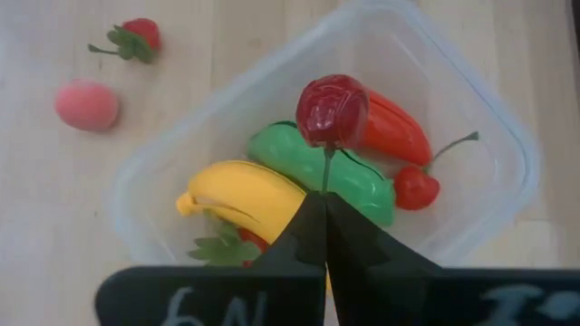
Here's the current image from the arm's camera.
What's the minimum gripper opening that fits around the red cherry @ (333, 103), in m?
Roughly 0.023 m
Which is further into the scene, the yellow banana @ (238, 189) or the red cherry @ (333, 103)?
The yellow banana
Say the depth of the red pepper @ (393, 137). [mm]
Roughly 158 mm
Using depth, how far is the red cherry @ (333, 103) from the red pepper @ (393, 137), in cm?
Roughly 8.2 cm
